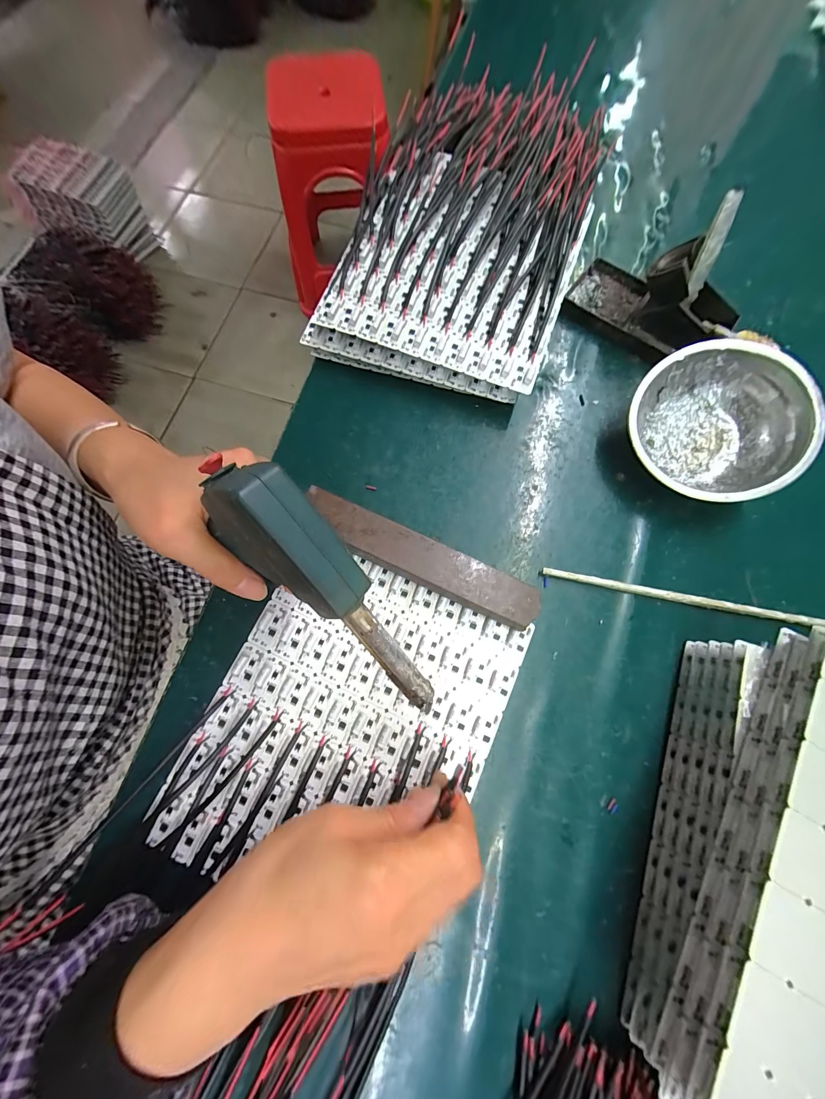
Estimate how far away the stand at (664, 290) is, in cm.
31.5
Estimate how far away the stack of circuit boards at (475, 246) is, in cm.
35.7
